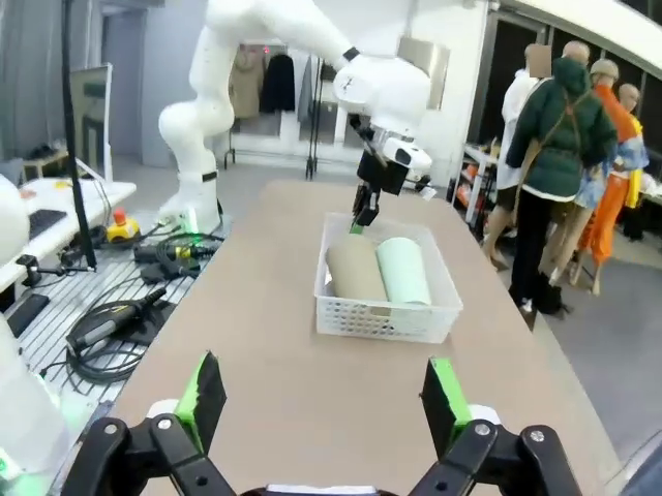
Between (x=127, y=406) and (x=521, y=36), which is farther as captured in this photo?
(x=521, y=36)

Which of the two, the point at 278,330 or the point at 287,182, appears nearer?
the point at 278,330

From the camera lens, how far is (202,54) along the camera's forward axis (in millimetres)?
809

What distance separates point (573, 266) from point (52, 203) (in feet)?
11.04

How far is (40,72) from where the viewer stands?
2.05m

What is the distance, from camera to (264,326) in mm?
542

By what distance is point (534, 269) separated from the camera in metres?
2.03

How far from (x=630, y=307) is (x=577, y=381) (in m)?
1.35

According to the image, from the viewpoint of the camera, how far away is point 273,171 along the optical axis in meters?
4.04

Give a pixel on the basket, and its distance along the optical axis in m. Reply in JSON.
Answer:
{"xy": [388, 315], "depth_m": 0.509}

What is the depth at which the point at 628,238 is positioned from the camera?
12.503 ft

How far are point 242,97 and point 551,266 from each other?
3.37m

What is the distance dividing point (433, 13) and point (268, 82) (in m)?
1.94

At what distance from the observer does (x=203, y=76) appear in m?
0.85

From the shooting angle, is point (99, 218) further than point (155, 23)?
No

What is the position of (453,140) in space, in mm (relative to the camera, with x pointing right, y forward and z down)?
(1375, 3977, -1368)

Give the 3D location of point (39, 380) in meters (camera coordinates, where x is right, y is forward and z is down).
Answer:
(-0.438, 0.423, 0.180)

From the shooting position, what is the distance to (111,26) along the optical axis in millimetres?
3395
